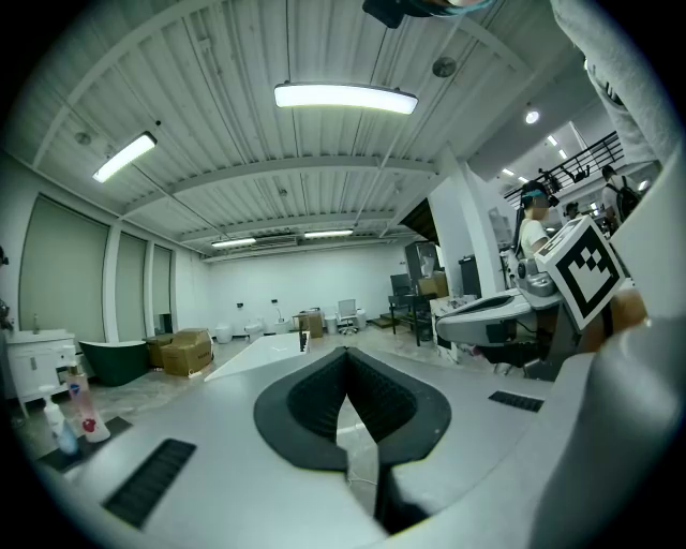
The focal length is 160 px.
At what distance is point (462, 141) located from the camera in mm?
1619

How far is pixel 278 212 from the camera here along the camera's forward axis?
334.6 centimetres

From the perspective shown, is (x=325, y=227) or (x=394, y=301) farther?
(x=325, y=227)

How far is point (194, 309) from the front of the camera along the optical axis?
368.3cm

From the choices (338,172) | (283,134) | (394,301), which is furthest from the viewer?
(394,301)

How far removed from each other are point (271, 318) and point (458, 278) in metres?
5.00

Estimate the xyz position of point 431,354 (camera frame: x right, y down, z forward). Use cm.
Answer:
(130.7, 125.5, 211.1)

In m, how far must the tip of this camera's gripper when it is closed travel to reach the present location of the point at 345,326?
4.62

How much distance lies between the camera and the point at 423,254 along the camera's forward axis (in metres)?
3.70

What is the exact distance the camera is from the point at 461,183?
6.140 feet

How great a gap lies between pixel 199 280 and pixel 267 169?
14.619ft

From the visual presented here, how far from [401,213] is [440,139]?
6.418 ft

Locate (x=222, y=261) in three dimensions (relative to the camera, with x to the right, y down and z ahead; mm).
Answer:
(-4085, -327, 4723)

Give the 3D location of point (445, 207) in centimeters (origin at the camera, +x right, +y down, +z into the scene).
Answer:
(193.8, -121.5, 271.1)

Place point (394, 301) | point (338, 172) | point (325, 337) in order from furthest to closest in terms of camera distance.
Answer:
1. point (325, 337)
2. point (394, 301)
3. point (338, 172)

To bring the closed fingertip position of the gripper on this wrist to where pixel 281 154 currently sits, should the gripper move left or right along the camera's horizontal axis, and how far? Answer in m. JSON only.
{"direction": "left", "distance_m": 0.849}

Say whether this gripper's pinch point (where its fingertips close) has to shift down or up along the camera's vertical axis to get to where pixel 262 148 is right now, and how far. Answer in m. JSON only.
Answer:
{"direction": "up", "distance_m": 1.609}

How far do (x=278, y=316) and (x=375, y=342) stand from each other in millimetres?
3152

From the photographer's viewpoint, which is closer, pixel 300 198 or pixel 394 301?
pixel 300 198

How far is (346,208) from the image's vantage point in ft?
11.95

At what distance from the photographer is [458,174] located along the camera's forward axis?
1.88m

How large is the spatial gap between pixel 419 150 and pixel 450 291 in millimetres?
2380

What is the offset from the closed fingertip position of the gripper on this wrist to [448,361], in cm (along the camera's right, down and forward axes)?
(138.1, 116.1, 167.2)

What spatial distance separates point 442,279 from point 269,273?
471.6 centimetres

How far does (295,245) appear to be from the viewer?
4.68 m

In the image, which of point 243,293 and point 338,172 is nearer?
point 338,172

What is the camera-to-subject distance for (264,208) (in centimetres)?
306.8
